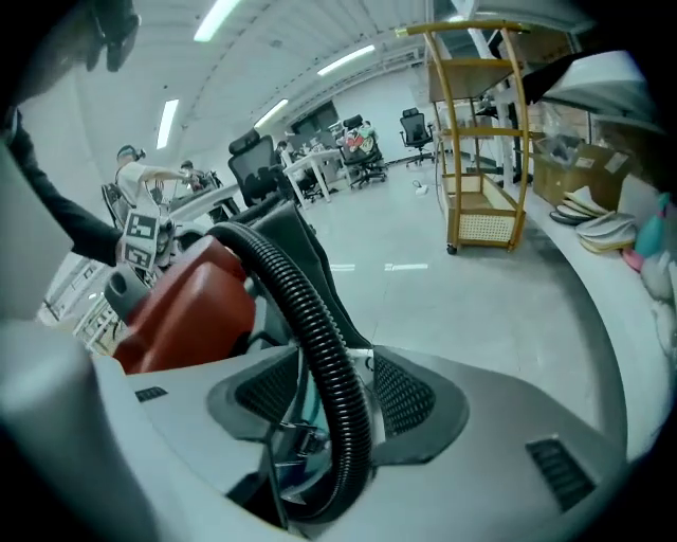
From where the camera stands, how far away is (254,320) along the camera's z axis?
4.95 inches

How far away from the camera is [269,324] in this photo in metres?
0.127

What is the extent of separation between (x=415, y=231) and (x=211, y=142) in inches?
210.71

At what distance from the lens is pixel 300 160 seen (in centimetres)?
201.0

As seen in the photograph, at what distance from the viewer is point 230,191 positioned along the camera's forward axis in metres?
1.293

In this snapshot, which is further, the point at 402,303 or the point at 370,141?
the point at 370,141

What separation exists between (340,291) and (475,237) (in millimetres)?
595

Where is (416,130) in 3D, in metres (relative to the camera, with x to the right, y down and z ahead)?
(1.634, -2.789, 2.430)

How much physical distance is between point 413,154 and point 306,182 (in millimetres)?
3174

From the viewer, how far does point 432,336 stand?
0.379 m

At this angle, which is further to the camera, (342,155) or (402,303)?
(342,155)

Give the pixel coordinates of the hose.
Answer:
(316, 328)

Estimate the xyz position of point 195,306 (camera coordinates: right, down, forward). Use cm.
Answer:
(-10.4, 2.8, 9.5)

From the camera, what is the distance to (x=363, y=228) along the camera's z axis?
3.598 feet

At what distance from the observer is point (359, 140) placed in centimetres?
206.4

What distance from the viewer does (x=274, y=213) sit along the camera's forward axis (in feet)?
0.845

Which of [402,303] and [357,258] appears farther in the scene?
[357,258]

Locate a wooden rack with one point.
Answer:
(481, 139)

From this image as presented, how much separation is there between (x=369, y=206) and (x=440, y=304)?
1.234m
